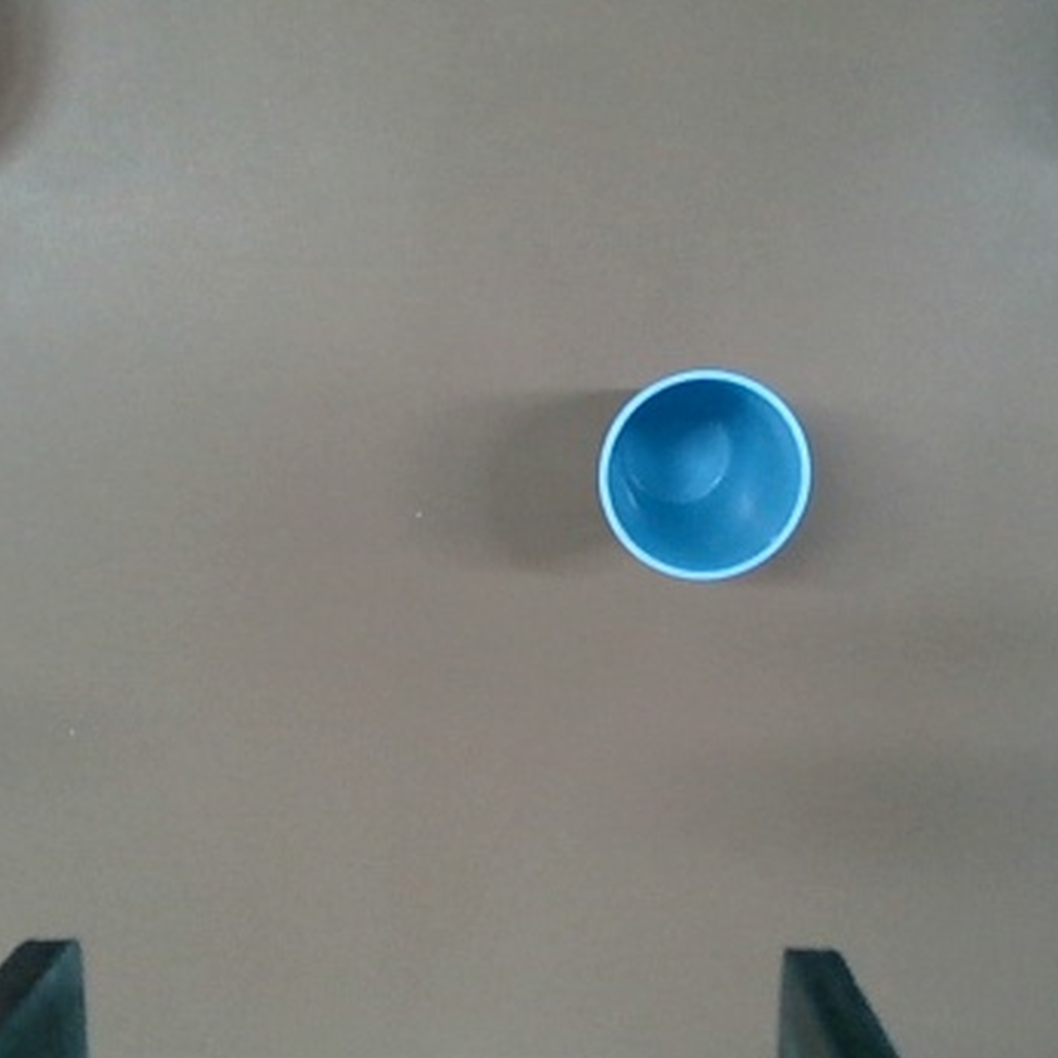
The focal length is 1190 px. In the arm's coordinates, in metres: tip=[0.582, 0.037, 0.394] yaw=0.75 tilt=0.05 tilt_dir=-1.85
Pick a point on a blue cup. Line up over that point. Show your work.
Blue cup: pixel (707, 463)
Where the gripper would land: (523, 555)
Offset right in the image ≈ 0.085 m
Offset up in the image ≈ 0.043 m
Image right, in the arm's axes = (cos(yaw), sin(yaw)) = (cos(0.75), sin(0.75)) = (0.732, 0.682)
Image up, in the arm's axes = (-sin(yaw), cos(yaw)) = (-0.682, 0.732)
Move = offset right × image right + offset up × image up = 0.085 × (0.732, 0.682) + 0.043 × (-0.682, 0.732) = (0.033, 0.089) m
Goal = tip + move = (0.582, 0.037) + (0.033, 0.089) = (0.615, 0.126) m
Distance to move = √(0.033² + 0.089²) = 0.095 m
Lined up before moving (within 0.02 m)? 0.095 ≥ 0.02, so no
